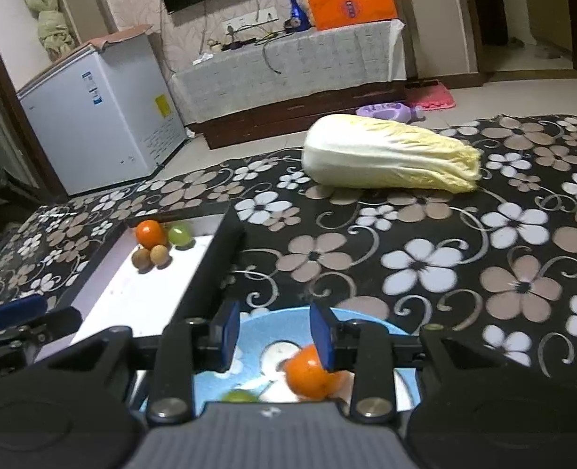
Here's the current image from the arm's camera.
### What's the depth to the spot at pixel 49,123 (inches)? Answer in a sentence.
The distance between the lens and the spot at pixel 49,123 is 69.9in.

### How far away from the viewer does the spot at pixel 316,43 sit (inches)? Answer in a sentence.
Looking through the camera, the spot at pixel 316,43 is about 58.8in away.

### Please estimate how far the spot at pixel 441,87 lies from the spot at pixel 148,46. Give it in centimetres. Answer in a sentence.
The actual distance between the spot at pixel 441,87 and the spot at pixel 148,46 is close to 183.6cm.

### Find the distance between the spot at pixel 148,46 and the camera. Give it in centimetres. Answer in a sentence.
From the lens, the spot at pixel 148,46 is about 188.3cm away.

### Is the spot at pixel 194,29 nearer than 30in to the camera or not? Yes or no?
no

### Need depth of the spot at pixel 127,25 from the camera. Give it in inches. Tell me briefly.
The spot at pixel 127,25 sits 75.2in from the camera.

